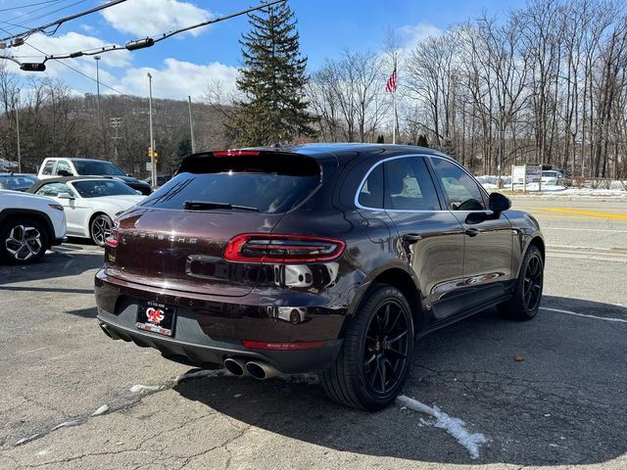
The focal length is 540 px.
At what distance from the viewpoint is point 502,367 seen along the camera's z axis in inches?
169

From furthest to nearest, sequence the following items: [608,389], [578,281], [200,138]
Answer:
[200,138], [578,281], [608,389]

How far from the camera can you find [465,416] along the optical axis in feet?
11.2

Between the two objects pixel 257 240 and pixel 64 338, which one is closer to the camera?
pixel 257 240

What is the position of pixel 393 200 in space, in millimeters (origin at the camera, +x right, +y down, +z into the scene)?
(567, -247, 3836)

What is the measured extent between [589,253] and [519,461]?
8.49m

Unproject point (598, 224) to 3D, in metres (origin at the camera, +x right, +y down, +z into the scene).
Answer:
(7.90, -0.29, 15.00)

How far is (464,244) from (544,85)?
199ft

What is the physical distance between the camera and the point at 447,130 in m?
67.4

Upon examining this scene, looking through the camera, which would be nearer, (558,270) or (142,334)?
(142,334)

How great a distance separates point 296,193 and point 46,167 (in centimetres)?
1759

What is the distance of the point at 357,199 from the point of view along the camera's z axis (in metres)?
3.49

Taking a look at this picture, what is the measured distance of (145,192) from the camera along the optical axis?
17.1 m

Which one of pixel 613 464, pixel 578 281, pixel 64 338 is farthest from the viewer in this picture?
pixel 578 281

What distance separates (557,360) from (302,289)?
2.65m

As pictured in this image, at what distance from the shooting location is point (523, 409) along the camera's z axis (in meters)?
3.52

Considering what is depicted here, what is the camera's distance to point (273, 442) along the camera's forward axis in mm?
3111

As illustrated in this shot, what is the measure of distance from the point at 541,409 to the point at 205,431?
215 cm

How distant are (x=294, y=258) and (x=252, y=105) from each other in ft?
183

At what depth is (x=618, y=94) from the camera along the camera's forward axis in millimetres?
53656

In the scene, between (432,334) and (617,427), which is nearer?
(617,427)

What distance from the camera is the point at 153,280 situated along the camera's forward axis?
336 cm

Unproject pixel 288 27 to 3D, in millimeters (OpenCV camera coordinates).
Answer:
(-2666, -22116, 57656)
